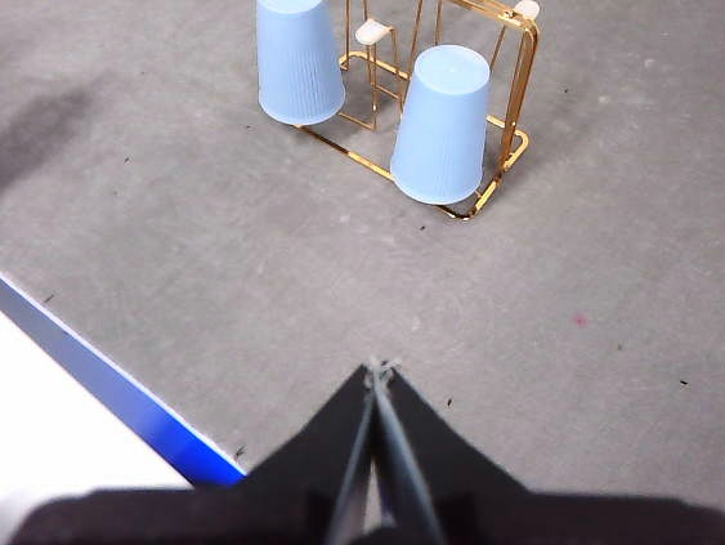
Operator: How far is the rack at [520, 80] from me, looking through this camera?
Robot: 0.447 m
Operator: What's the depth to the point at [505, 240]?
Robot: 0.521 m
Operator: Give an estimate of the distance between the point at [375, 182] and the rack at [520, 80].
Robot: 0.167 m
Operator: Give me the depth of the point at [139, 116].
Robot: 0.601 m
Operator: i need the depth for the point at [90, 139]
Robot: 0.585 m
